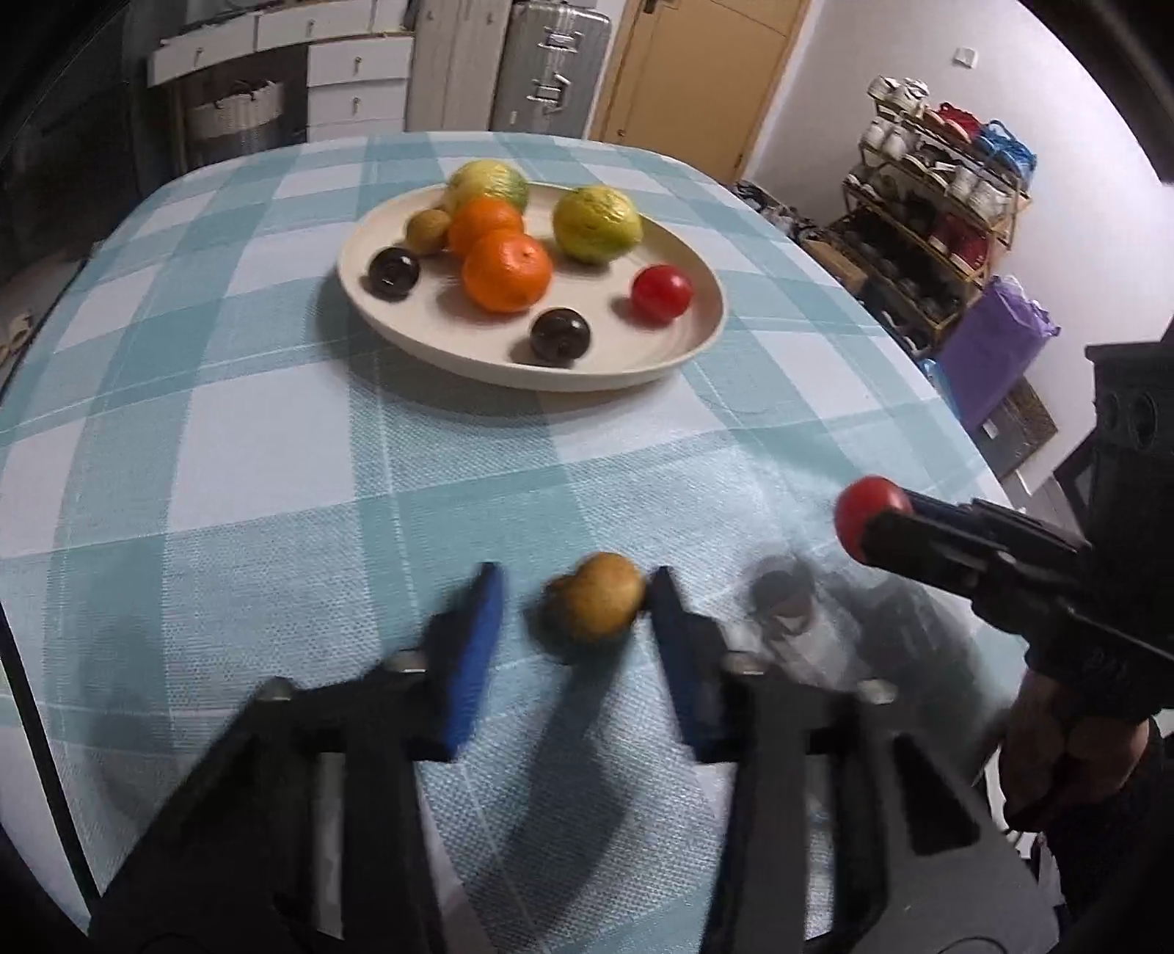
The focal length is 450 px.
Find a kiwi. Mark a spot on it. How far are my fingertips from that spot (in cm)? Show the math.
Where the fingertips would meet: at (574, 577), depth ≈ 13.1 cm
Kiwi: at (594, 607), depth ≈ 11.3 cm
Forward = object depth − fingertip depth = 11.3 − 13.1 = -1.8 cm
Right of the fingertips ≈ 0.5 cm
Down from the fingertips ≈ 0.3 cm
Distance = √(forward² + right² + down²) = √((-1.8)² + 0.5² + 0.3²) = 1.9 cm
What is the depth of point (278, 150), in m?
0.341
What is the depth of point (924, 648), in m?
0.146
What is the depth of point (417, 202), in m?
0.231
